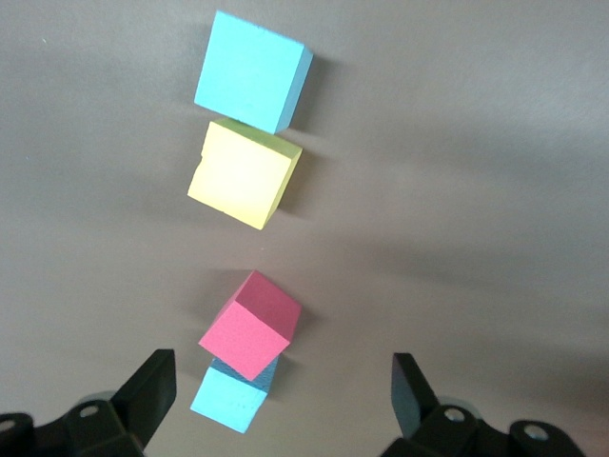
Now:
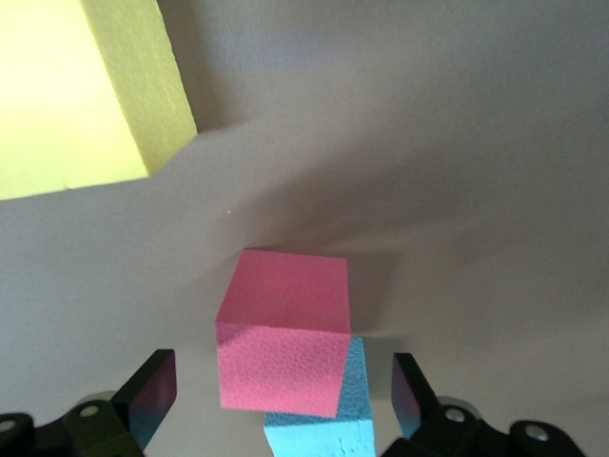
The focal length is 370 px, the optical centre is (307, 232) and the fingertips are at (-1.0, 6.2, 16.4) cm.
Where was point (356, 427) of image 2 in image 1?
[255, 394]
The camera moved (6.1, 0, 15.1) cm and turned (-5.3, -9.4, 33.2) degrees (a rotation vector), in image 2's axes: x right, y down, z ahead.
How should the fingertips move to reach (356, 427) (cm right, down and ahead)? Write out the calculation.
Same point in image 1: (255, 394)
Lens distortion: small
Corrected for the turn = (255, 394) rotated by (5.3, 9.4, -33.2) degrees = (399, 343)
Shift in y = 343 - 427 = -84 px
Pixels from centre = 343 - 232 = 111 px
Depth = (focal length · move down - pixels from centre · move ahead) / shift = (370 · 0 - 111 · 15.1) / (-84) = (0 - 1676.1) / (-84) = -1676.1 / (-84) = 20.0 cm
Right of the camera ≈ 2.7 cm
Down from the camera ≈ 10.7 cm
Offset = (right, down, depth) - fingertips = (2.7, 10.7, 20.0) - (-1.0, 6.2, 16.4) = (3.7, 4.5, 3.6) cm
Would the fingertips close on that exact spot? no
